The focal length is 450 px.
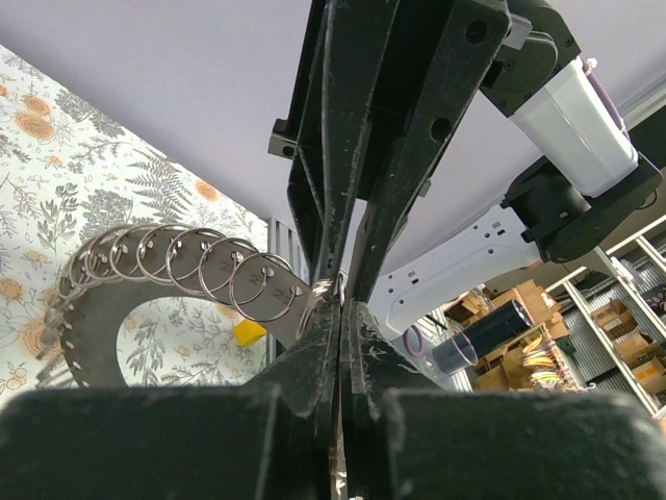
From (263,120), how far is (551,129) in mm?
466

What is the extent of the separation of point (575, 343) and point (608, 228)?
399.1cm

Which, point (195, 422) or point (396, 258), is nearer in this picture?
point (195, 422)

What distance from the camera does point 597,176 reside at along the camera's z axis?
15.16 inches

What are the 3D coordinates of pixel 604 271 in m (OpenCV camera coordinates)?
(2.481, 0.195, 3.953)

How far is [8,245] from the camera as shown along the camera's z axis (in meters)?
0.42

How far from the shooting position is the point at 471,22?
0.460ft

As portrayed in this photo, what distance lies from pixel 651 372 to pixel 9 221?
3.99 m

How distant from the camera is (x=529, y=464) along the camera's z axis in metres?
0.03

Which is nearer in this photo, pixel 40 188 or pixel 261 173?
pixel 40 188

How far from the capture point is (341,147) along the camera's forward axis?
0.15m

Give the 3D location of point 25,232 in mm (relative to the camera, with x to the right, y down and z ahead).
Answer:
(-292, -16, 435)

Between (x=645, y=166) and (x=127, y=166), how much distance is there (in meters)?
0.60

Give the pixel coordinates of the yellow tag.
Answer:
(248, 332)

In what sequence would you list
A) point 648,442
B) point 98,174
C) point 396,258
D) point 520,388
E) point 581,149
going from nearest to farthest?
point 648,442, point 581,149, point 98,174, point 396,258, point 520,388

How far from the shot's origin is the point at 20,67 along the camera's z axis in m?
0.57

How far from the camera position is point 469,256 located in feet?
1.55

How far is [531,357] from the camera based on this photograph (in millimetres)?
3206
